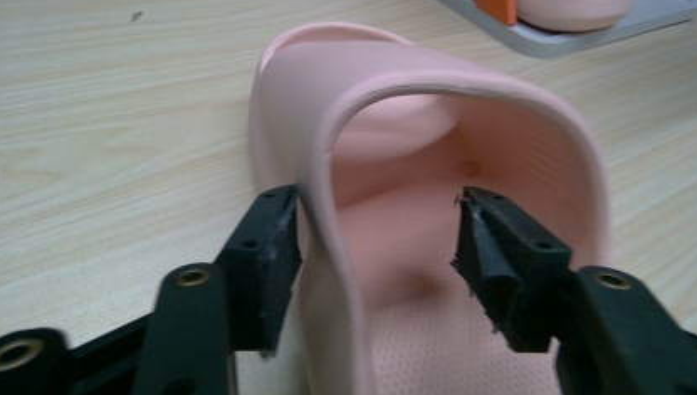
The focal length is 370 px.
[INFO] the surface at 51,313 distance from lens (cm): 12
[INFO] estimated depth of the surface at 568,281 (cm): 7
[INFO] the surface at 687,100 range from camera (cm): 25
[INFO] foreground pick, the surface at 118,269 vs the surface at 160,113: surface at 118,269
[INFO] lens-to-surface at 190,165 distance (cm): 17
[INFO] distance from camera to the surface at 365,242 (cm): 15
